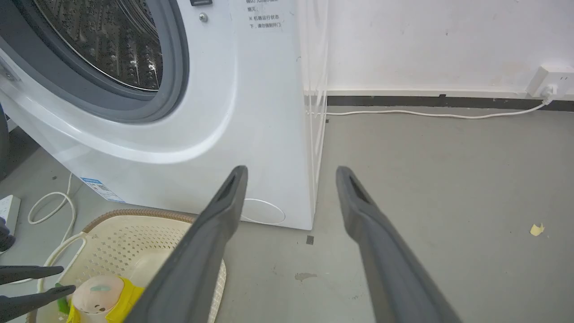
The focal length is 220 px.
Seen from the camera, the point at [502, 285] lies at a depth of 15.9 in.
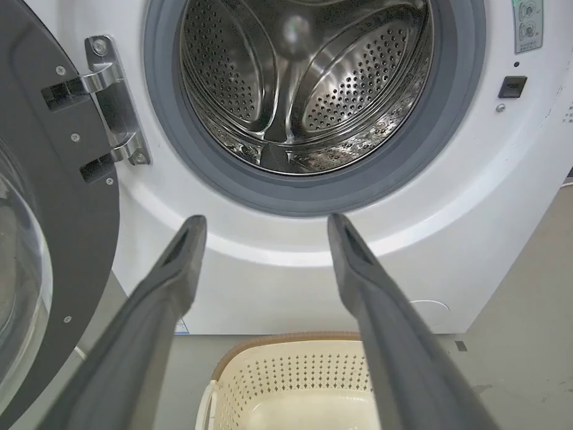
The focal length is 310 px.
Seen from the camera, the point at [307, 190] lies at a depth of 17.3 in.
